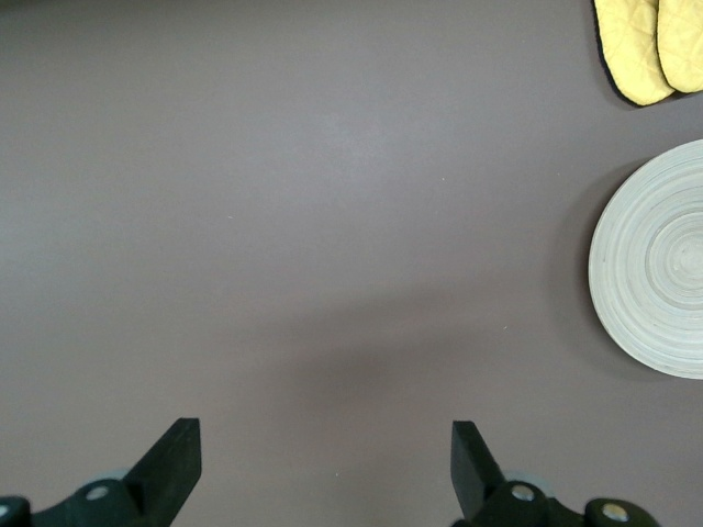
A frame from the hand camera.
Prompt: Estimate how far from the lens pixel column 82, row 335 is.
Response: 58.5 cm

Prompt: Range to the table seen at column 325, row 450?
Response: 59.6 cm

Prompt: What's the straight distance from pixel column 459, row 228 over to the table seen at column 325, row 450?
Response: 35.7 cm

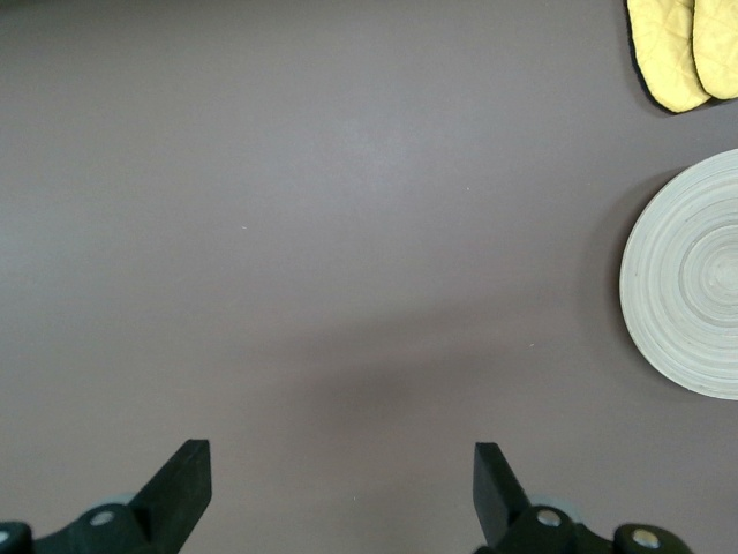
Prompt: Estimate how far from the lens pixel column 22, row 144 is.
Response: 55.2 cm

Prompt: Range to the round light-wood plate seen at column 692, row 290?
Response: 53.3 cm

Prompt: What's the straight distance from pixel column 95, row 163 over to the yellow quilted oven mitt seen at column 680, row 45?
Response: 70.7 cm

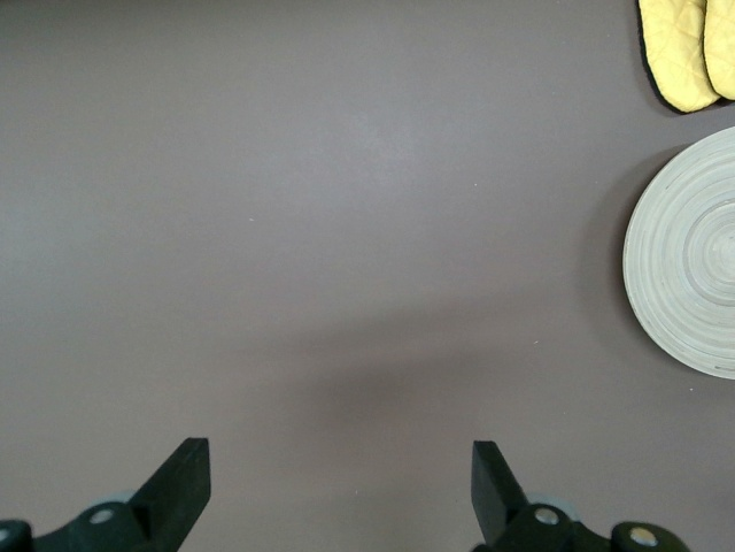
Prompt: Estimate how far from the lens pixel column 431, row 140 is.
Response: 53.7 cm

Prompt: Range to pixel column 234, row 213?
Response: 55.5 cm

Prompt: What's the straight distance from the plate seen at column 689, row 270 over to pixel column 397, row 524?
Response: 49.4 cm

